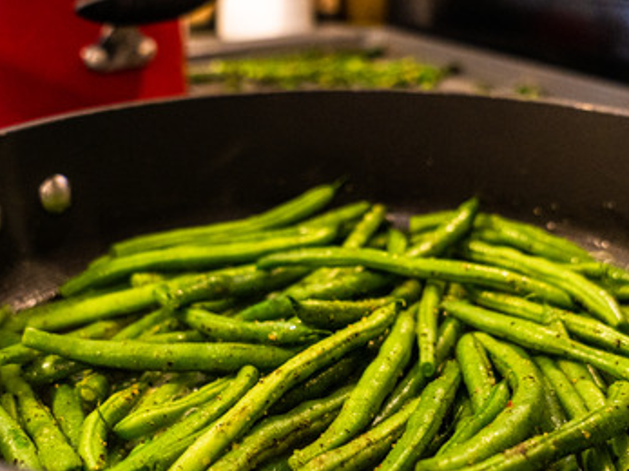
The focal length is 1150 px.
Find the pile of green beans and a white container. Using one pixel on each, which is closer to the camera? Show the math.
Pile of green beans: pixel (348, 365), depth ~ 30.4 cm
White container: pixel (263, 8), depth ~ 69.7 cm
Depths: 30.4 < 69.7
Closer to the camera: pile of green beans
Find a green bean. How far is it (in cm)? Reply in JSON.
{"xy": [421, 269], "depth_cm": 34.4}
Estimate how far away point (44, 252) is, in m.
0.376
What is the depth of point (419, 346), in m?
0.309
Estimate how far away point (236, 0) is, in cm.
70.6
